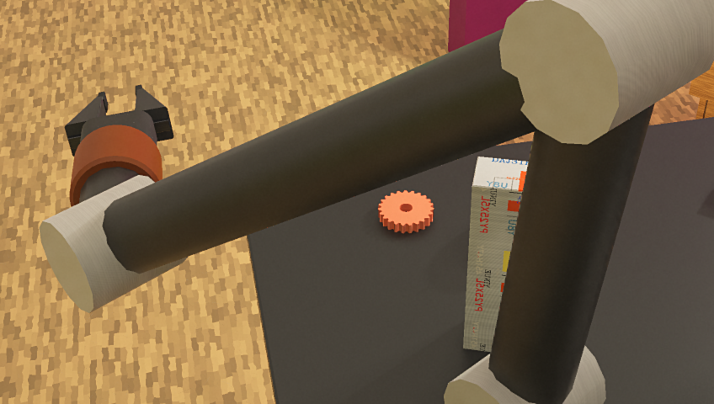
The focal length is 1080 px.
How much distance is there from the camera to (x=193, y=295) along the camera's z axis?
209.4 centimetres

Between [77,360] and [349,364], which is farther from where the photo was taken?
[77,360]

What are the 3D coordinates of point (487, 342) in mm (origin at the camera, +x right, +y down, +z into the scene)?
(107, 114, 880)

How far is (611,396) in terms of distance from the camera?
847 mm

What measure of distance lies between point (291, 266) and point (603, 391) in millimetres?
344

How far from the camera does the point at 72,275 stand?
2.533ft

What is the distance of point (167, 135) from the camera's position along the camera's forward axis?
3.214 ft

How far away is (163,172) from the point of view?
2404 mm

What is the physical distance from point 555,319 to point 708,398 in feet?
0.908

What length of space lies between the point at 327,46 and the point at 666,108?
2.848 ft

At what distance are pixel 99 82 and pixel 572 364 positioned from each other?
221.2 cm

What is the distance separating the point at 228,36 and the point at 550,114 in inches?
94.92

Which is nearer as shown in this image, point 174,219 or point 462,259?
point 174,219

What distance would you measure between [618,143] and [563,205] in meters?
0.050

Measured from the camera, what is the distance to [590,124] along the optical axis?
51.2 cm

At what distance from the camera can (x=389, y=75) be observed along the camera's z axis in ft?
8.858

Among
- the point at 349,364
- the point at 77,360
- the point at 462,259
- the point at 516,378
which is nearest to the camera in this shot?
the point at 516,378

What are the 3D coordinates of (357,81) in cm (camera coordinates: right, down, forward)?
(0.1, -30.0, 268.2)

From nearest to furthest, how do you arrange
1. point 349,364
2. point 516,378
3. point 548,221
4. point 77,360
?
point 548,221 → point 516,378 → point 349,364 → point 77,360

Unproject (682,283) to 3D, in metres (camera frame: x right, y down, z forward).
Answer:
(0.285, 0.071, 0.946)

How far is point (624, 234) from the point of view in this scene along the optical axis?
999 mm

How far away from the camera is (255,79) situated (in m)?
2.699

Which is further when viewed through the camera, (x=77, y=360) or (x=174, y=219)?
(x=77, y=360)
